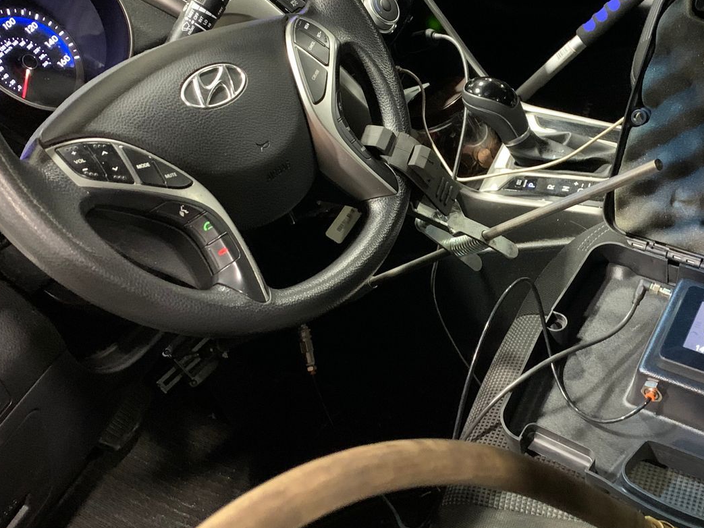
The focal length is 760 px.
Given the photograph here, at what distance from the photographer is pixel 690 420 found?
82 cm

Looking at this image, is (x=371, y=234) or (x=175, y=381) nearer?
(x=371, y=234)

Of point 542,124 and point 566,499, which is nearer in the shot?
point 566,499

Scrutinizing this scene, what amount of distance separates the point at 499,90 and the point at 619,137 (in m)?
0.18

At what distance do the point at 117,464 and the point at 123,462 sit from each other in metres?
0.02

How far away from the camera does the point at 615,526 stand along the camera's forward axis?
55cm

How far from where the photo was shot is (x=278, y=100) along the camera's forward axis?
81 centimetres

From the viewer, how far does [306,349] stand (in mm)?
1020

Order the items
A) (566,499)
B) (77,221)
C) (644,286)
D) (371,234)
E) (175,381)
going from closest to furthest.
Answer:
1. (566,499)
2. (77,221)
3. (371,234)
4. (644,286)
5. (175,381)

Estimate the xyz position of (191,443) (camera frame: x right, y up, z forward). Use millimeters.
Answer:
(-253, -291, 1292)

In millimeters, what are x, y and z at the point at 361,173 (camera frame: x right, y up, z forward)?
(13, 98, 832)

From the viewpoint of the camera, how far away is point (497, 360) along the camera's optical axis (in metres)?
0.94

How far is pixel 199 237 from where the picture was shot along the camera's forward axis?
28.6 inches

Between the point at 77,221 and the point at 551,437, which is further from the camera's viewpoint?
the point at 551,437

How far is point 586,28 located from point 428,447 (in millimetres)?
961

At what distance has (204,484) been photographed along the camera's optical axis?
1254mm

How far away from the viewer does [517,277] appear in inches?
45.1

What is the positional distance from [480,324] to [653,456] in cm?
43

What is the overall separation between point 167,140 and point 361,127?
0.99 feet

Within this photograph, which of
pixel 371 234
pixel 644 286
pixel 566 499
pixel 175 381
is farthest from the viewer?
pixel 175 381

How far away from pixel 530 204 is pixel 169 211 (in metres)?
0.54

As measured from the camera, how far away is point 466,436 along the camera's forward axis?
91 centimetres

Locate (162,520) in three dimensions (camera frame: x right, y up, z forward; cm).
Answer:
(-28, -39, 123)
